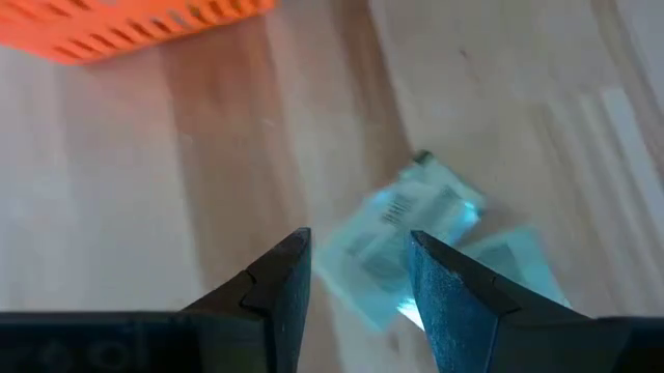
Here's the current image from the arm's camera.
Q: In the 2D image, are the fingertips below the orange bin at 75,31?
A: yes
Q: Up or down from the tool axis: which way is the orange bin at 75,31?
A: up
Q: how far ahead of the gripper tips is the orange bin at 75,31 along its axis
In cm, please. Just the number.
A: 2.6
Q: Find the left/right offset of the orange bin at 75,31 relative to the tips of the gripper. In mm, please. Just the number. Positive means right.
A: -97
